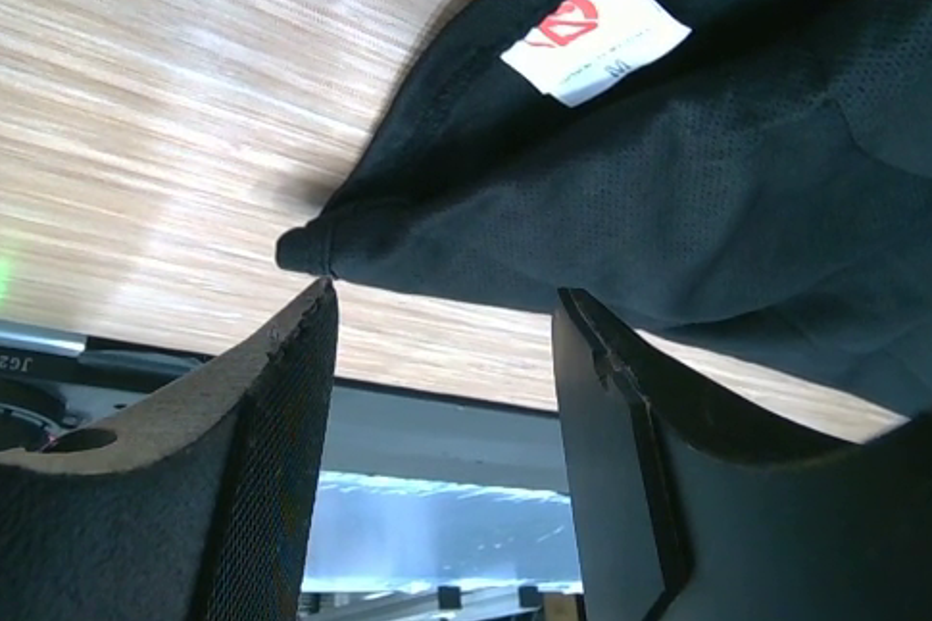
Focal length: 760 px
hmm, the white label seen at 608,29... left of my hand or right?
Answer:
right
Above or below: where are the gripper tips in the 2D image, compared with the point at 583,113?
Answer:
below
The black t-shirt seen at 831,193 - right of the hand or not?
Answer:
yes
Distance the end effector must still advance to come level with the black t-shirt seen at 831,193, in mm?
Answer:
38 mm
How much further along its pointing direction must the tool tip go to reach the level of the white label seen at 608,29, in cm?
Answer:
3.4 cm
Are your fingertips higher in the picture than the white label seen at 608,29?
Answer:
no
